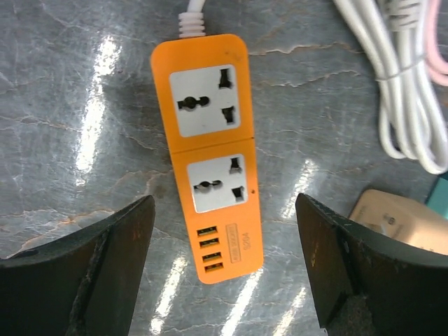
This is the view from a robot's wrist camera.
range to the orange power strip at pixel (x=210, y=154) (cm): 16
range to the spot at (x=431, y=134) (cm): 20
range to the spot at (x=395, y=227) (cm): 20
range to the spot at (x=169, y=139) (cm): 15
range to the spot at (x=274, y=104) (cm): 19
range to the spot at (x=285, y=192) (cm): 22
